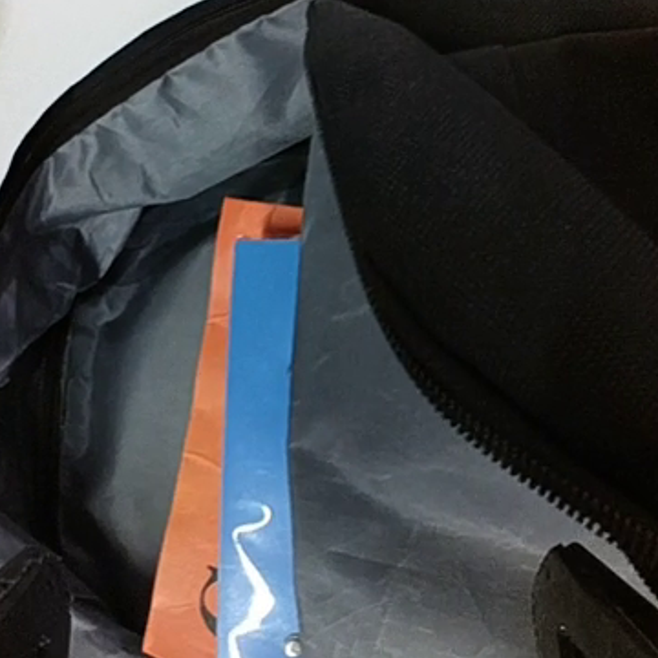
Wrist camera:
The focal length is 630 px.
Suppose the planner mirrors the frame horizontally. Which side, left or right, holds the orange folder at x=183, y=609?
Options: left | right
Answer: right
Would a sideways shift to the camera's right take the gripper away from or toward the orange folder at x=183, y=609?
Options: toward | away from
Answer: away from
